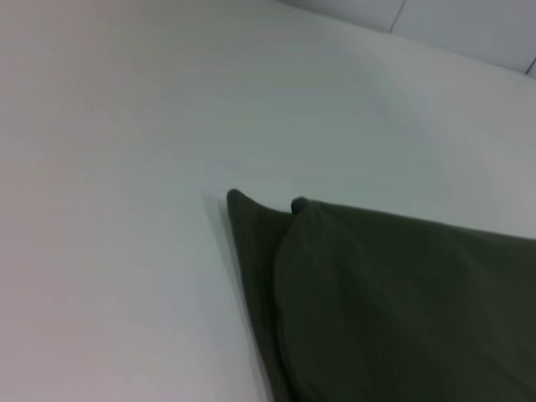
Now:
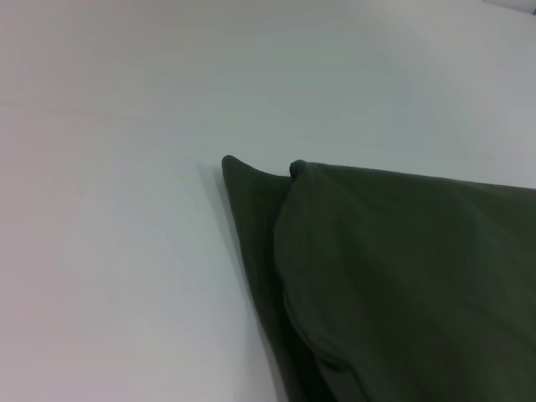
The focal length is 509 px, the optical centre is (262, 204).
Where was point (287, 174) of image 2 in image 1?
[289, 210]
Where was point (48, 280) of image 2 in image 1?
[59, 297]
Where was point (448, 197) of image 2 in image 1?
[441, 240]
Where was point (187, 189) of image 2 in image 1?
[193, 219]
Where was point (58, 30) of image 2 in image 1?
[76, 62]
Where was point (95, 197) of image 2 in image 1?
[106, 221]
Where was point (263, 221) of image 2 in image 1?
[265, 253]
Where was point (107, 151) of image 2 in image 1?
[119, 178]
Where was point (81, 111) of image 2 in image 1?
[96, 140]
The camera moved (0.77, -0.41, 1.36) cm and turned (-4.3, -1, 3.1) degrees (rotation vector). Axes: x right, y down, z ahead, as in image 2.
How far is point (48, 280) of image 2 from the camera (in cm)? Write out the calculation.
In image 1: (59, 297)
Lens distortion: small
Corrected for the turn = (59, 297) rotated by (4.3, 1, -3.1) degrees = (76, 268)
Shift in x = 76 - 48 = 28 px
Pixels from centre = 76 - 262 = -186 px
Depth = (focal length * move right - pixels from centre * move ahead) / shift = (509 * 0.77 - (-186) * 1.36) / 28 = (391.93 - (-252.96)) / 28 = 644.89 / 28 = 23.0 cm
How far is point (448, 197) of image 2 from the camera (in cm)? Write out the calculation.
In image 1: (441, 240)
Lens distortion: small
Corrected for the turn = (441, 240) rotated by (4.3, 1, -3.1) degrees = (451, 192)
Shift in y = 192 - 197 = -5 px, too small to triangulate
Estimated depth ≈ 39.9 cm
